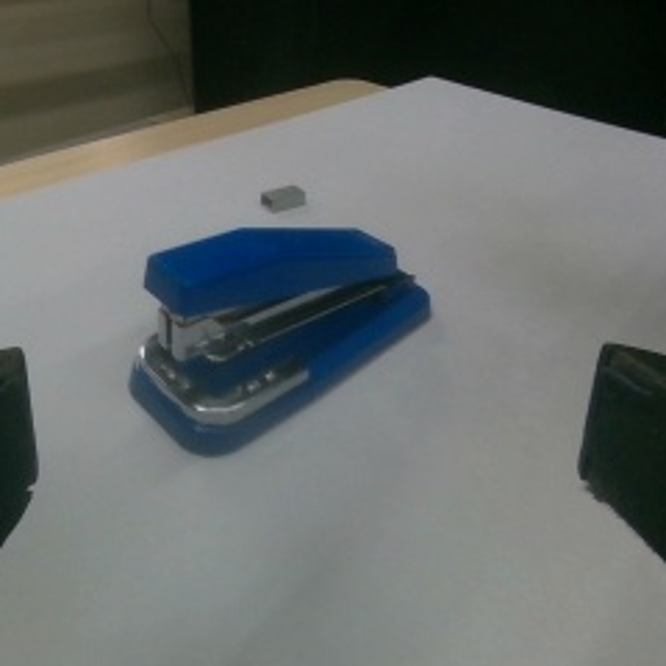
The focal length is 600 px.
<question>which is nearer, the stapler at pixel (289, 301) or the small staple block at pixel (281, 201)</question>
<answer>the stapler</answer>
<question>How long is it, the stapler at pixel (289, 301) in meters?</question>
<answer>approx. 0.113 meters</answer>
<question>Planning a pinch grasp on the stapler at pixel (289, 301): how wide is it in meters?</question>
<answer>approx. 0.071 meters</answer>
